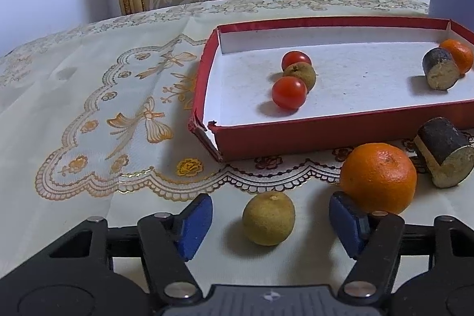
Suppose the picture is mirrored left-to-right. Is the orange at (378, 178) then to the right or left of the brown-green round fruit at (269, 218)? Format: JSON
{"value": "left"}
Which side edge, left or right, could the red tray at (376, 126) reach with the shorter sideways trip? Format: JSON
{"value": "right"}
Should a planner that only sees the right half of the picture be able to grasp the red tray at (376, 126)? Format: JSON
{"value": "yes"}
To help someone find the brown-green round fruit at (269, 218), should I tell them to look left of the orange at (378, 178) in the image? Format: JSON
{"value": "yes"}
